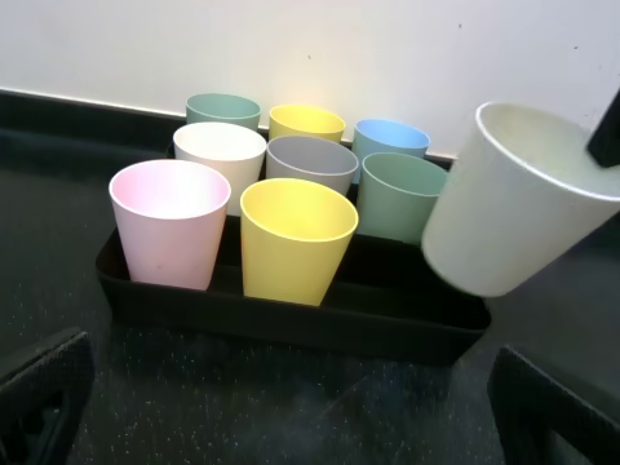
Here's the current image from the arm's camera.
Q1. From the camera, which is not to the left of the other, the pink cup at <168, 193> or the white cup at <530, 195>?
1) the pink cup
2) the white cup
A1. 2)

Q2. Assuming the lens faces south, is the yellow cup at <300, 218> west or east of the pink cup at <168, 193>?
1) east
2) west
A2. 2)

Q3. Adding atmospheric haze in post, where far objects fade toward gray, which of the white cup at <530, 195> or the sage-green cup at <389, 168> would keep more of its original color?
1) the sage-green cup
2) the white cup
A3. 2)

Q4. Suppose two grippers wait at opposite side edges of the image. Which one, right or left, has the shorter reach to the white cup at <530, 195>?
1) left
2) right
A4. 2)

